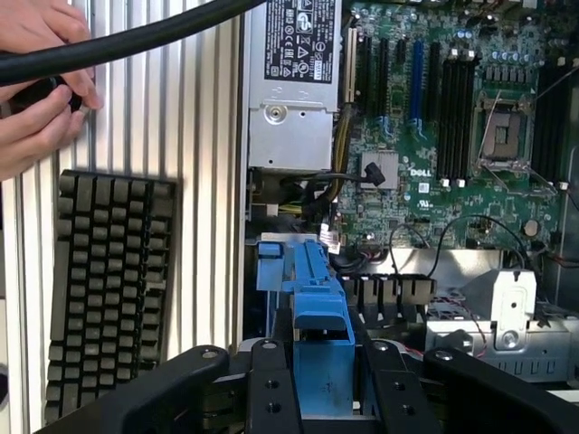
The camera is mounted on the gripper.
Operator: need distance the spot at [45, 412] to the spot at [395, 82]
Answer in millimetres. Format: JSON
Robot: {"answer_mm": 562}
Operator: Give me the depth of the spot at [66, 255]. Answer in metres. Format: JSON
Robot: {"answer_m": 0.390}
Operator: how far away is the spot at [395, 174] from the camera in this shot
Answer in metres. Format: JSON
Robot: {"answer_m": 0.419}
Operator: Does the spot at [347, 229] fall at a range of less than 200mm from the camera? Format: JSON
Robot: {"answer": false}
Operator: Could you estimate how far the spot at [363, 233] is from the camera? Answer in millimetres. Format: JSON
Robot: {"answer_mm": 435}
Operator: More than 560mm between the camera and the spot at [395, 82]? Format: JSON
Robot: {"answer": false}
